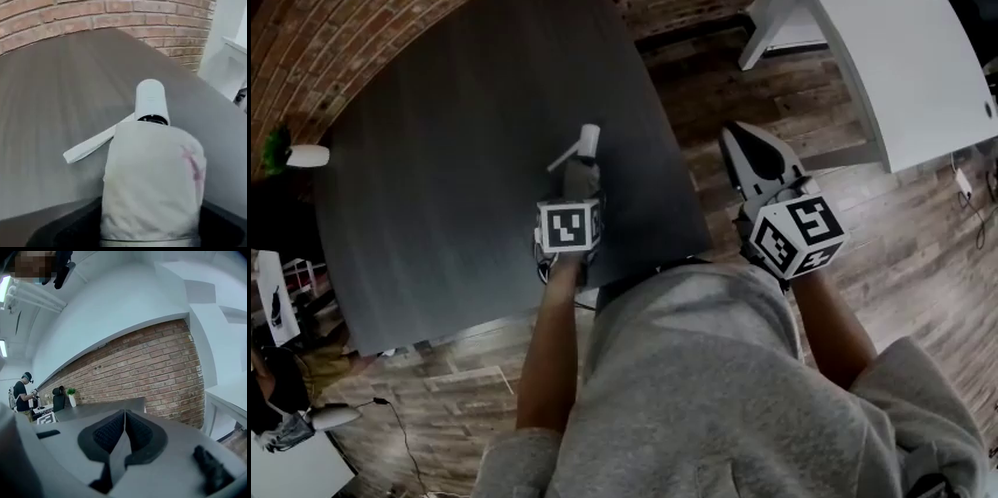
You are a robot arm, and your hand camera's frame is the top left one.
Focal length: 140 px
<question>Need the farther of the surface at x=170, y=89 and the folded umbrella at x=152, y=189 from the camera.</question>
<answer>the surface at x=170, y=89</answer>
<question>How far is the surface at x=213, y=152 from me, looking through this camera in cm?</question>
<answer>12.9 centimetres</answer>
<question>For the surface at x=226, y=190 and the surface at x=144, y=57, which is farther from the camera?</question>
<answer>the surface at x=144, y=57</answer>
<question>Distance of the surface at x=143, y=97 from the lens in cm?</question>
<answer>11.6 centimetres</answer>
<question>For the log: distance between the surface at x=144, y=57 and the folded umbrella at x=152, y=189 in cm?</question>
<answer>29.7 centimetres</answer>
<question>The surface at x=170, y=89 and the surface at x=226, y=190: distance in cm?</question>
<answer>16.4 centimetres</answer>
